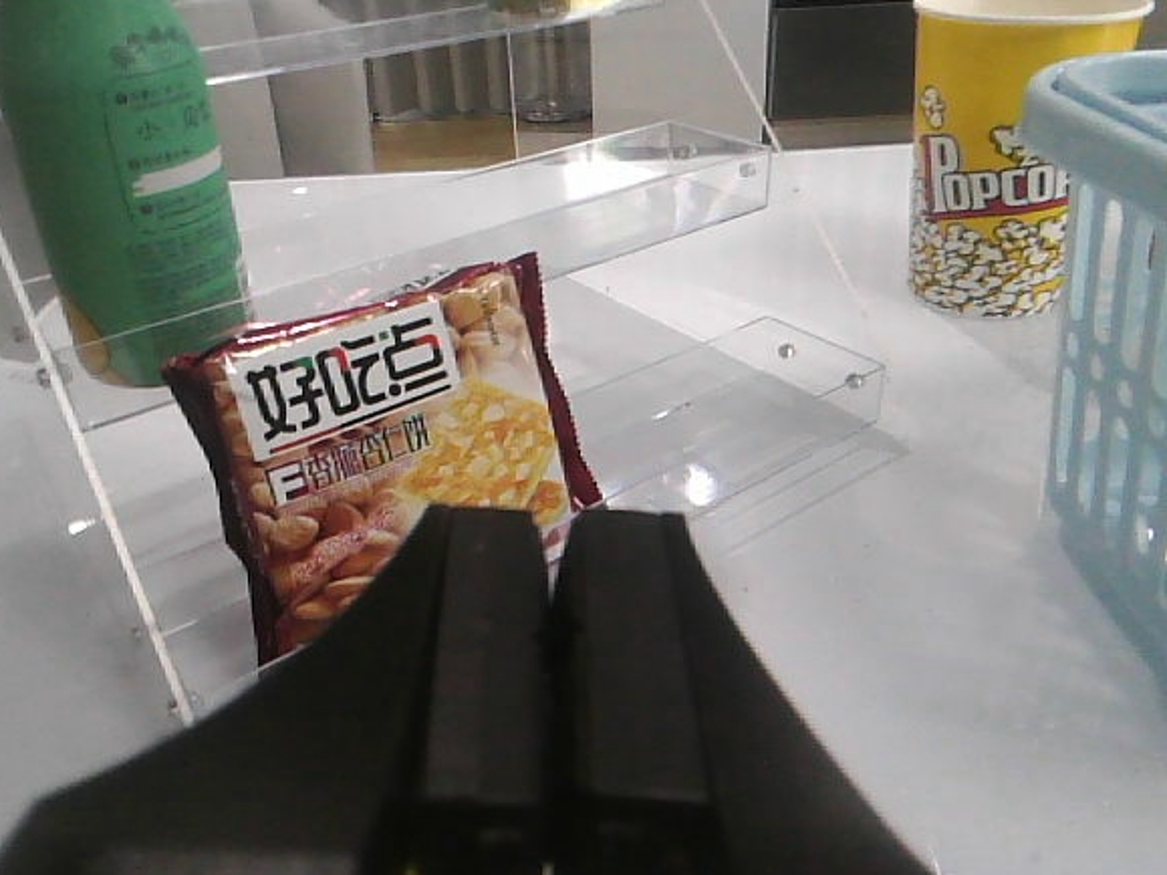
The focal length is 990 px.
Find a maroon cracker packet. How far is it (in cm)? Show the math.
Pixel: (345, 420)
Opposite edges: (221, 507), (563, 392)
Apparent size = √((563 − 221)² + (507 − 392)²) = 361 px
True size ≈ 13.6 cm
Distance = focal length × true size / apparent size = 990 × 13.6 / 361 = 37.3 cm
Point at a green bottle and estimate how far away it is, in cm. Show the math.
Pixel: (99, 71)
Opposite edges: (20, 166), (211, 114)
Apparent size = √((211 − 20)² + (166 − 114)²) = 198 px
True size ≈ 6.3 cm
Distance = focal length × true size / apparent size = 990 × 6.3 / 198 = 31.5 cm
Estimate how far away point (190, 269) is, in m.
0.346
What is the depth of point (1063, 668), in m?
0.354
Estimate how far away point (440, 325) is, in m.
0.360
